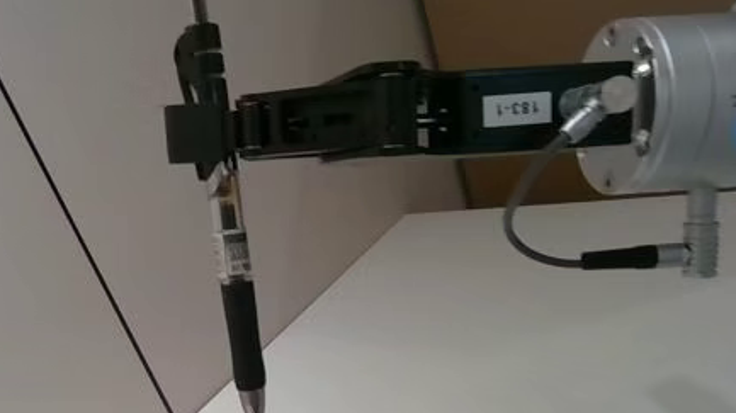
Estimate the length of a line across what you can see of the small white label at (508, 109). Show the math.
Real size ≈ 2.1 cm
Endpoints: (484, 111), (552, 107)
Size in pixels = √((552 - 484)² + (111 - 107)²) = 68 px
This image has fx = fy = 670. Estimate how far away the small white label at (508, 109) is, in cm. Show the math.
Depth = focal length · real size / size in pixels = 670 · 2.1 / 68 = 20.7 cm
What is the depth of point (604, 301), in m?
0.559
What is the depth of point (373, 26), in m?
0.789
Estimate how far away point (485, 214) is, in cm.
79.1
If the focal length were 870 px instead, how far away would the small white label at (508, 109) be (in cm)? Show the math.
Depth = focal length · real size / size in pixels = 870 · 2.1 / 68 = 26.9 cm
